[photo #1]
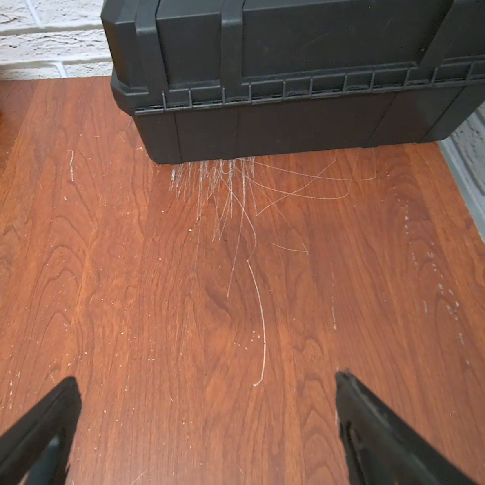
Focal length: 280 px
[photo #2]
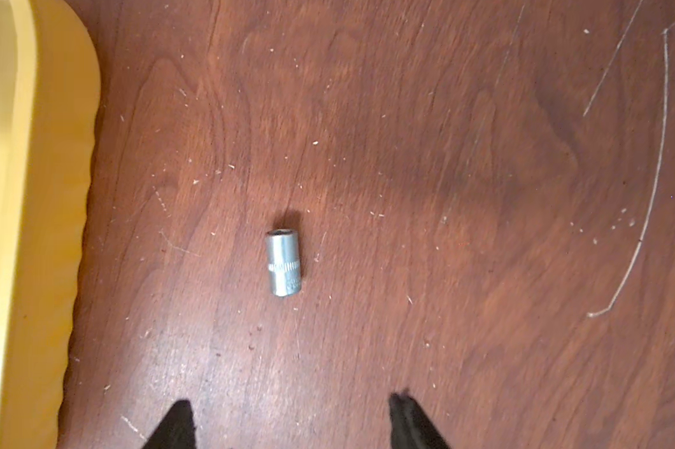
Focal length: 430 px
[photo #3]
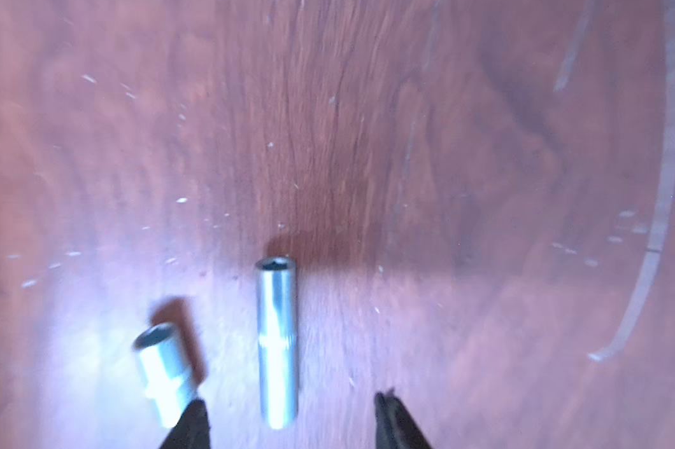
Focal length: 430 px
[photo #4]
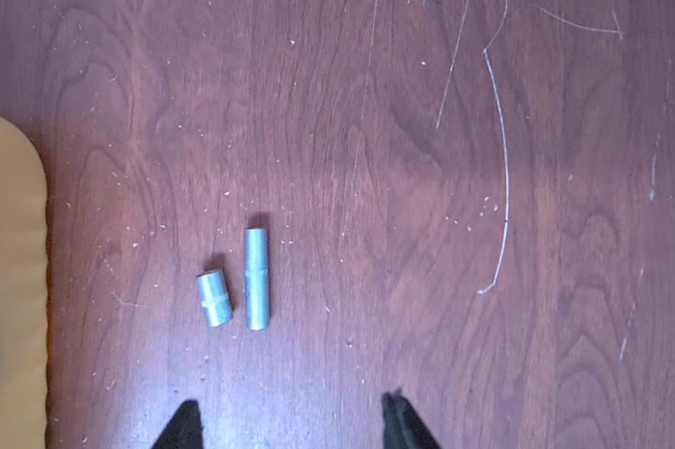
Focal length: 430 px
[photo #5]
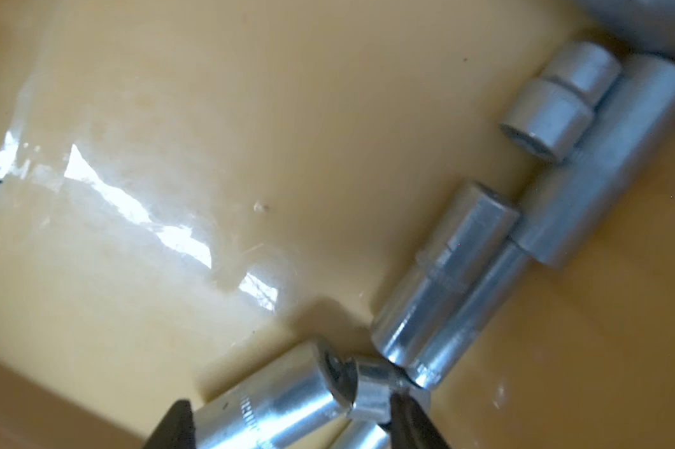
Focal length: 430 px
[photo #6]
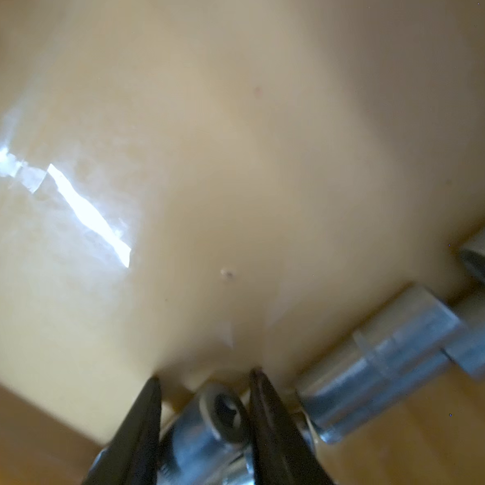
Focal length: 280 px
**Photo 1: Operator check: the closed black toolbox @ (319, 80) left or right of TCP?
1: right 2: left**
1

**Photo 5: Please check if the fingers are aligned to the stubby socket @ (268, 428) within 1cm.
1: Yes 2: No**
2

